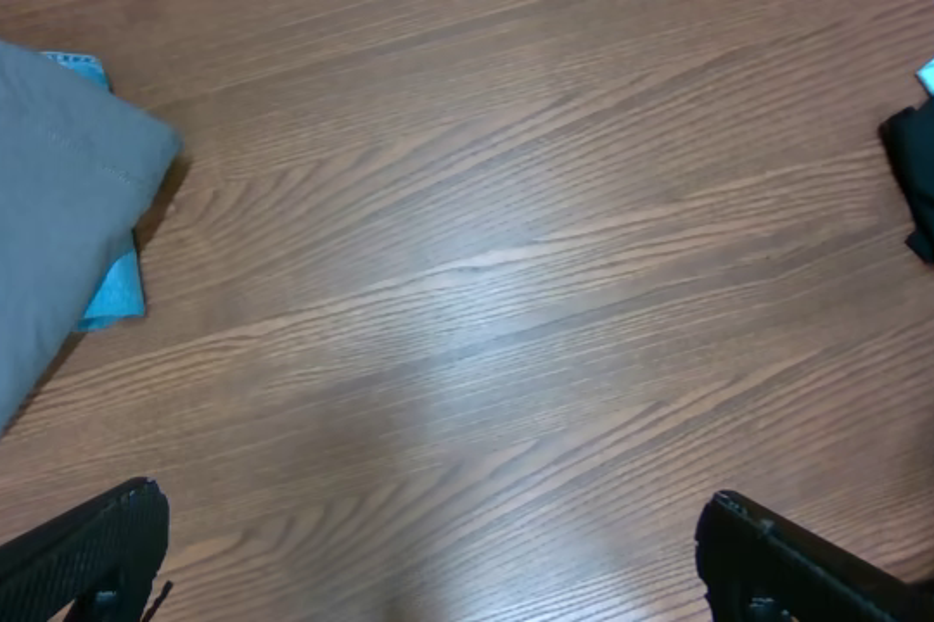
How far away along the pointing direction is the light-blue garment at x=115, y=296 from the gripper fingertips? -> Around 33.2 cm forward.
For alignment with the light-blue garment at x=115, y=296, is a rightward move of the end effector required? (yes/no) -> no
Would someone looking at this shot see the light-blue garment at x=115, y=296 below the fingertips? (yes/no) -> No.
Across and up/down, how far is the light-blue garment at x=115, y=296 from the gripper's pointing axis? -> You'd move 25.5 cm left and 11.1 cm down.
